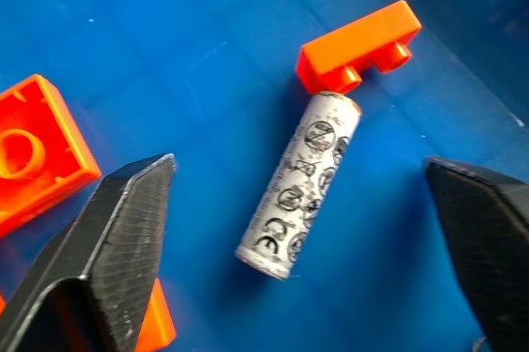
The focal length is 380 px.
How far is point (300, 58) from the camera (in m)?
0.108
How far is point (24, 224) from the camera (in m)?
0.109
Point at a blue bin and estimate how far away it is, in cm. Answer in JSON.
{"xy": [179, 22], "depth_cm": 12.7}
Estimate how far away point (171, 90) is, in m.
0.120
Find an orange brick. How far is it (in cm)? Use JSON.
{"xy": [358, 47], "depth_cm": 10.2}
